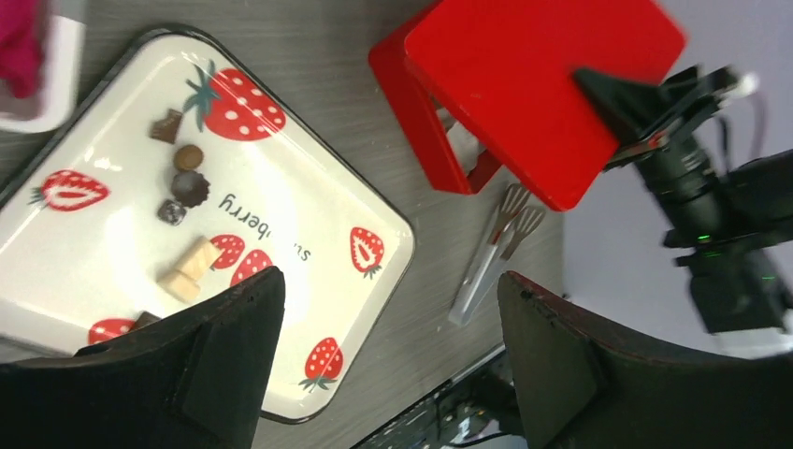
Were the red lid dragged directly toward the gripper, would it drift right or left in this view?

left

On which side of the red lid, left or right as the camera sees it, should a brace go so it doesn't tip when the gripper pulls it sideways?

left

